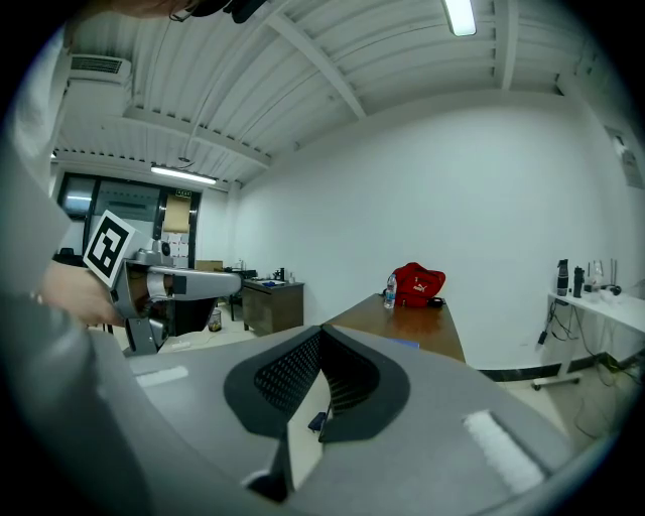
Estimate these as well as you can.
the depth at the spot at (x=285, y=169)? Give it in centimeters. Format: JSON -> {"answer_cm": 227.5}
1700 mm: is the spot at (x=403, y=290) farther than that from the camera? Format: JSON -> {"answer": false}
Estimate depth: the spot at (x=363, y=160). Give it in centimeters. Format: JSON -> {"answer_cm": 142.4}
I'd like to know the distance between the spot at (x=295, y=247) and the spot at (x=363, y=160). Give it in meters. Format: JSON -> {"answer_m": 1.327}
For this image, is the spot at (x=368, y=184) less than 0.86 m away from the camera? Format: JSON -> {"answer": false}
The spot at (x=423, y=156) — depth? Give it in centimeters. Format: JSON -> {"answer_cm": 105.3}
